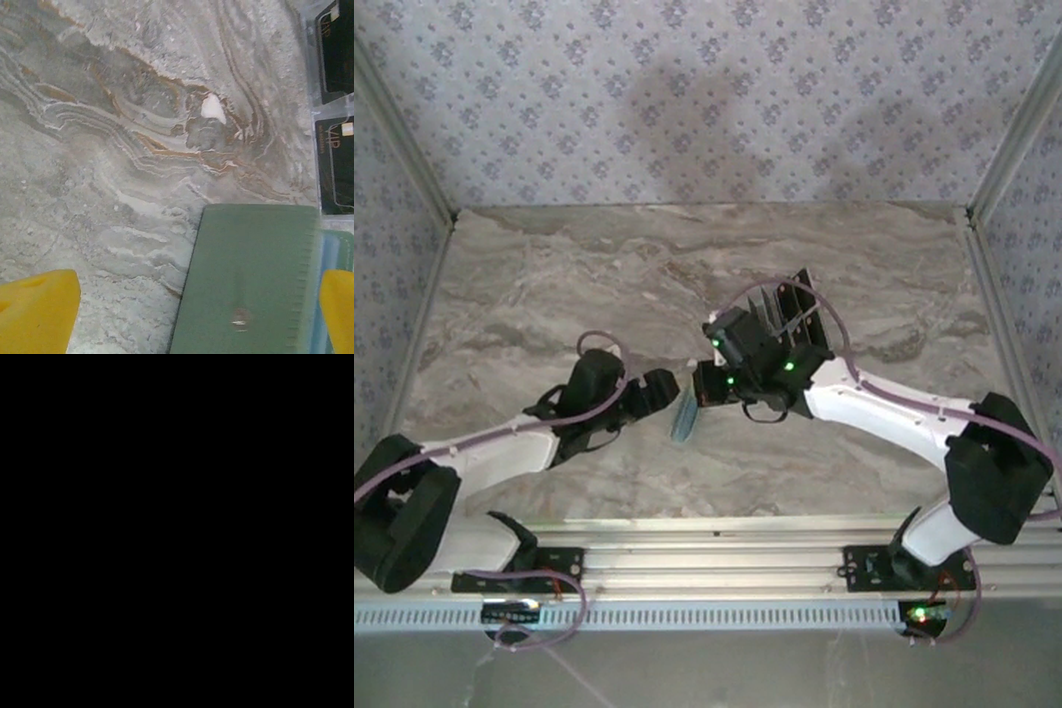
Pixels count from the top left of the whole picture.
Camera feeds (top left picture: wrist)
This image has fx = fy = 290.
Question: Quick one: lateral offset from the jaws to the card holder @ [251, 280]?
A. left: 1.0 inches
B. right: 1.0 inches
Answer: B.

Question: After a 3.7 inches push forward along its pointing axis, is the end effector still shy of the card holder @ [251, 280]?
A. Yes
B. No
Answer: B.

